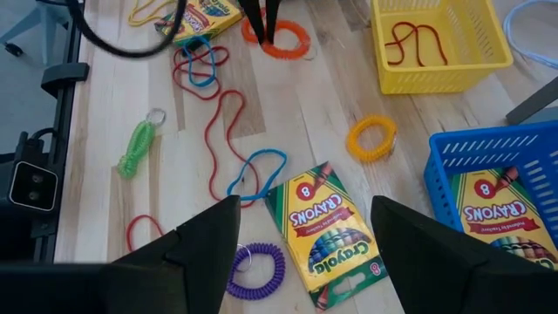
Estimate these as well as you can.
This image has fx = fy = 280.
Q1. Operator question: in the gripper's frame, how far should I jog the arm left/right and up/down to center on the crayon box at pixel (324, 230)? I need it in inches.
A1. 1.2 to the right, 3.7 down

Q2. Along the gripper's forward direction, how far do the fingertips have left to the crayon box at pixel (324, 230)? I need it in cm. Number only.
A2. 11.9

